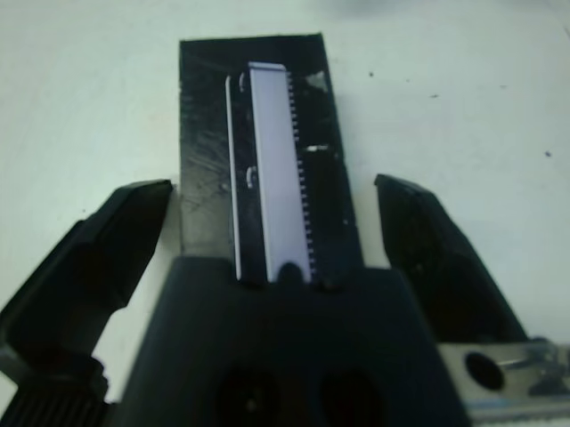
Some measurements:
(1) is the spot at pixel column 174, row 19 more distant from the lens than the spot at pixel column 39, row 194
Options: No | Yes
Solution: Yes
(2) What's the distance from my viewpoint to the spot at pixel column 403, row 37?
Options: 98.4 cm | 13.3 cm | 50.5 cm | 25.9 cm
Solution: 13.3 cm
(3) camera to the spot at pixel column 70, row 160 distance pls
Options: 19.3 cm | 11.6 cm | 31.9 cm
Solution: 11.6 cm
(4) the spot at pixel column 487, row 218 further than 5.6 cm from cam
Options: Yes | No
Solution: Yes
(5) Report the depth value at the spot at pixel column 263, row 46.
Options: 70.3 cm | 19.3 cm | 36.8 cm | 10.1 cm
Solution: 10.1 cm
